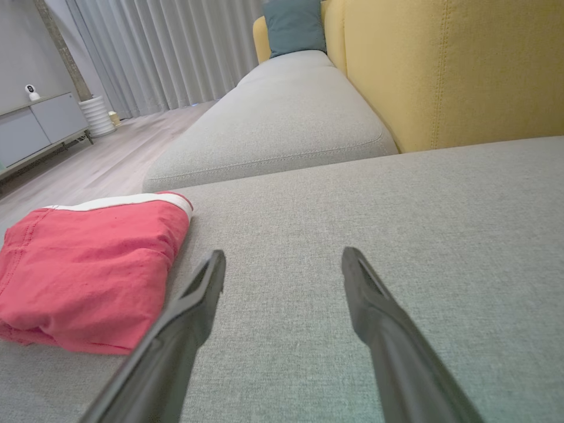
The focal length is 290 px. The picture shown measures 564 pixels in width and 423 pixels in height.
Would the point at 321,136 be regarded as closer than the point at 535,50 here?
No

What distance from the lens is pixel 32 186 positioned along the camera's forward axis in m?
2.02

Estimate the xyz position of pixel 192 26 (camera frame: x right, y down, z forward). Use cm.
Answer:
(-97.2, -200.7, 325.4)

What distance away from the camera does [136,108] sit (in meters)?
3.69

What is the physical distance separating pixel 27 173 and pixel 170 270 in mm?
2983

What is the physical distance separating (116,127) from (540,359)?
3.94 metres

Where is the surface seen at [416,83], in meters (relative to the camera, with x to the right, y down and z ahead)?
(0.227, -0.214, 0.502)

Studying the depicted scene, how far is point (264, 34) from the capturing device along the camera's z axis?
98.86 inches

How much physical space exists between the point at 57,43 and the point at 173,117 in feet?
3.99

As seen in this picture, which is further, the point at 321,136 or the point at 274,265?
the point at 321,136

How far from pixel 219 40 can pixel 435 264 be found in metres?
3.74

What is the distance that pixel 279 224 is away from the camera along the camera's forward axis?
0.886 ft

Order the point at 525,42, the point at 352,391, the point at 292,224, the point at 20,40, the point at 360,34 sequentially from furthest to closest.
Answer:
the point at 20,40 → the point at 360,34 → the point at 525,42 → the point at 292,224 → the point at 352,391

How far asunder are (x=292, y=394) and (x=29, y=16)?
3989mm

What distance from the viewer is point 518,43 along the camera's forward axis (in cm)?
40.0

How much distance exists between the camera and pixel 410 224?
0.23 m

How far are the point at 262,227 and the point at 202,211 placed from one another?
0.308ft

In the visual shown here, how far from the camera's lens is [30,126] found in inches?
87.57

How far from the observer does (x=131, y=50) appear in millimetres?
3372

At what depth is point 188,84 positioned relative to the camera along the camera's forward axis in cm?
353.5

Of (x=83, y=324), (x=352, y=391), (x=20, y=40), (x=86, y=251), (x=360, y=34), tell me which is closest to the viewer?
(x=352, y=391)

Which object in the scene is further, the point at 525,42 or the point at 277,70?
the point at 277,70

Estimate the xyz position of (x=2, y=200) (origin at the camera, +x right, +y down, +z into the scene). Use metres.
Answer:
(-1.900, -0.082, 1.901)
